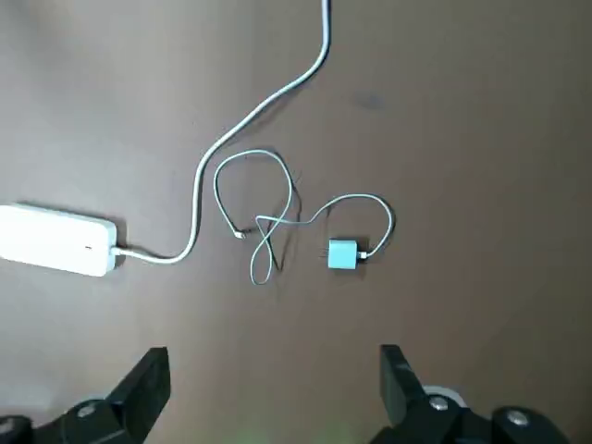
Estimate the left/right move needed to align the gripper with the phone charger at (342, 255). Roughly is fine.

Right by 8cm

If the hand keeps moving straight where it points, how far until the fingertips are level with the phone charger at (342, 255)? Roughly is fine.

39cm

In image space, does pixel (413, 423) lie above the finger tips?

No

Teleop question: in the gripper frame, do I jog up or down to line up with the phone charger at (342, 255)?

Down

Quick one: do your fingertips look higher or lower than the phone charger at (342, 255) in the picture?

Lower

